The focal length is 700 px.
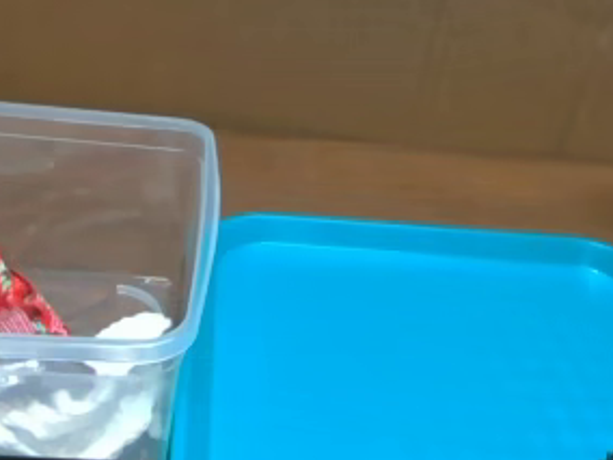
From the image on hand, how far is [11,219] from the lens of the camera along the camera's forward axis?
0.372m

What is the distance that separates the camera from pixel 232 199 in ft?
1.639

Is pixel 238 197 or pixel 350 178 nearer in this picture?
pixel 238 197

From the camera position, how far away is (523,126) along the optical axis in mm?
632

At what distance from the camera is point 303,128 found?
0.620 metres

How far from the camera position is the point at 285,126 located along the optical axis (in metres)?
0.617

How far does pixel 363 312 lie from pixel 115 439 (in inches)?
6.94

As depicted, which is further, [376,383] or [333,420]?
[376,383]

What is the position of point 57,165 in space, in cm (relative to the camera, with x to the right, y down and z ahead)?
(-13.1, -3.4, 36.1)

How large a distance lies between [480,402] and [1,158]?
275 mm

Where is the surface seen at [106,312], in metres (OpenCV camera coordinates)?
(-0.108, 0.044, 0.371)

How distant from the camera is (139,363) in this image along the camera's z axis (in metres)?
0.214

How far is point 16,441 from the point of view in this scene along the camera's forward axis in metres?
0.245

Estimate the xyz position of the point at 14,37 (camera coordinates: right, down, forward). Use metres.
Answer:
(-0.242, -0.159, 0.563)

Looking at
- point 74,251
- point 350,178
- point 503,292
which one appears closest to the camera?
point 74,251

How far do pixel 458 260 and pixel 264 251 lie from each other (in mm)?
129

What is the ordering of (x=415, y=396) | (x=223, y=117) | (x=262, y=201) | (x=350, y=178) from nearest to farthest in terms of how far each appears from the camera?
(x=415, y=396) → (x=262, y=201) → (x=350, y=178) → (x=223, y=117)

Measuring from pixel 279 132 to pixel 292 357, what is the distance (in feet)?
0.968

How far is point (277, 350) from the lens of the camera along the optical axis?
36.5cm

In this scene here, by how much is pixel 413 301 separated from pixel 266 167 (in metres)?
0.186

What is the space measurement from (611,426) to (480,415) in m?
0.066

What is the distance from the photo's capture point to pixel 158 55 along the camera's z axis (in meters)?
0.577

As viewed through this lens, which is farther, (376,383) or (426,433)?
(376,383)
